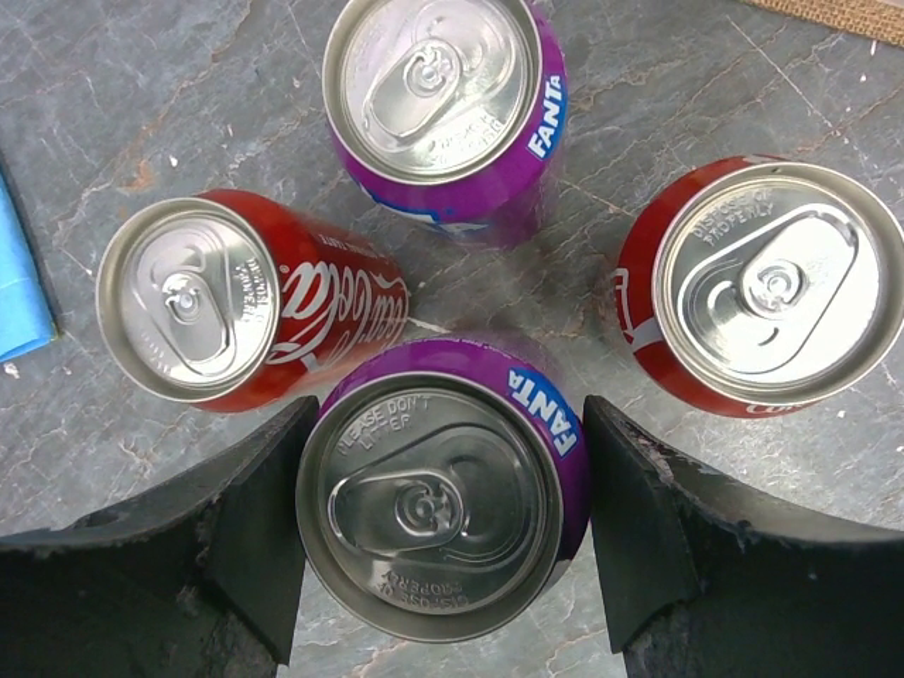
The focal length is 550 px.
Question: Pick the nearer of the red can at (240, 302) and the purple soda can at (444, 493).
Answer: The purple soda can, by the look of it.

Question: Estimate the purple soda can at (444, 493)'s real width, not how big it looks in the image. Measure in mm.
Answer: That'd be about 60 millimetres.

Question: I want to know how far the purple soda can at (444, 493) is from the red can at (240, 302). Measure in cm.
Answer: 7.5 centimetres or so.

